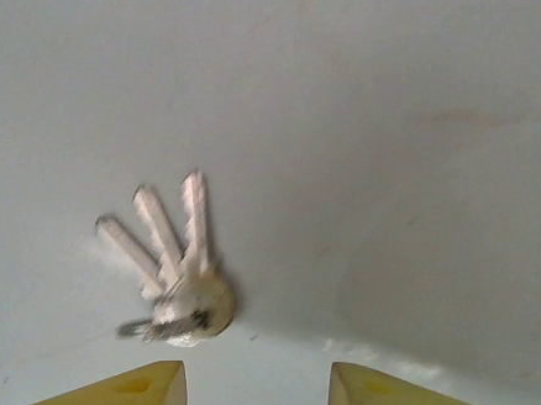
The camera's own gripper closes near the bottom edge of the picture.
Q: right of the claw: the key near 194,304? Return JSON.
A: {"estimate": false}
Q: What is the remaining forward travel for the fingers to reach the key near 194,304, in inches? Return JSON.
A: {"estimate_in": 1.2}
